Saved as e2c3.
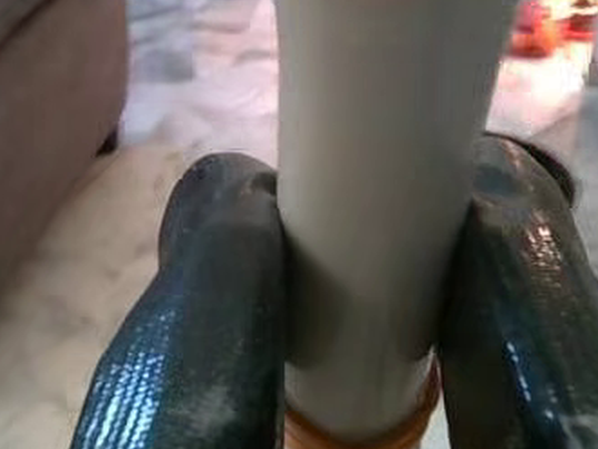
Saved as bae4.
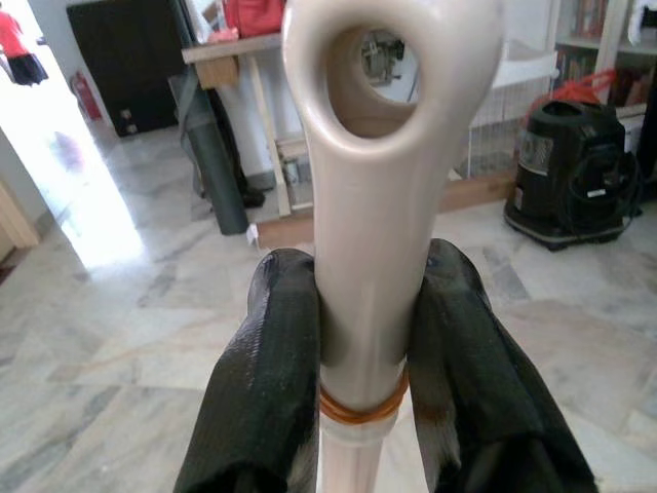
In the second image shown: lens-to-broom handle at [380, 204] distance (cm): 6.4
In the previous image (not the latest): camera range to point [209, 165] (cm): 9.9
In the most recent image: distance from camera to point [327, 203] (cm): 6.8
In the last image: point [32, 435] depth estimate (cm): 102.0
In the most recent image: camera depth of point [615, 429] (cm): 84.2
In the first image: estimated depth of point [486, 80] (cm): 7.1
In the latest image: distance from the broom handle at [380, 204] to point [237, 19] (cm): 155.7
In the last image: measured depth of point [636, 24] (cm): 116.0
